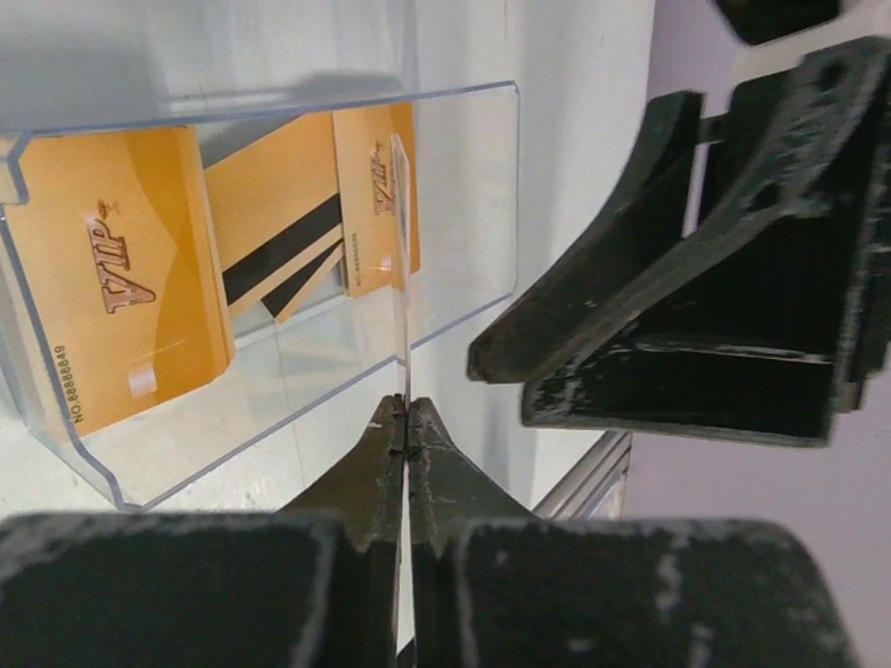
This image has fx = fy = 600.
1. Length of the gold credit card located at x=109, y=226 (longest side)?
Around 84 millimetres, longest side.
2. What would you say the width of the gold credit card located at x=109, y=226 is?
57 millimetres
3. Let me know the depth of the gold credit card located at x=109, y=226.
The depth is 172 millimetres.
